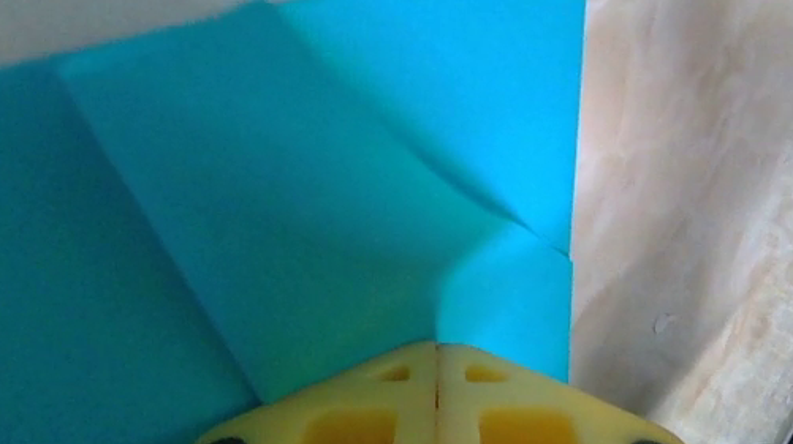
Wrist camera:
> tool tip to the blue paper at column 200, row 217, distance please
roughly 1.9 inches
